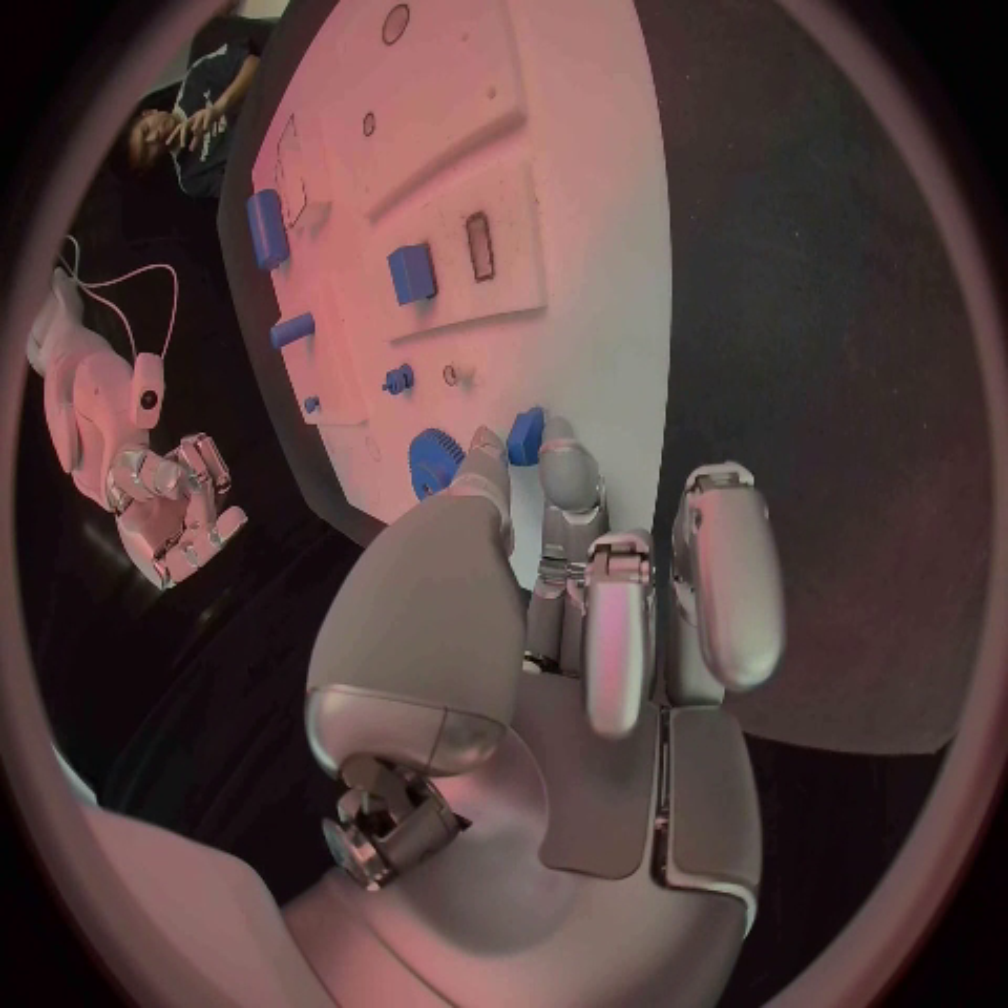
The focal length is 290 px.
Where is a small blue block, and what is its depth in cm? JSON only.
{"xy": [410, 267], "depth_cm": 11.7}
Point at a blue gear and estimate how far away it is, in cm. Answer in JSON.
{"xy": [435, 456], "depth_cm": 19.3}
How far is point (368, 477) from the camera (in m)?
0.293
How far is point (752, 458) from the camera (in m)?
0.103
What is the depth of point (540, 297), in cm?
11.4
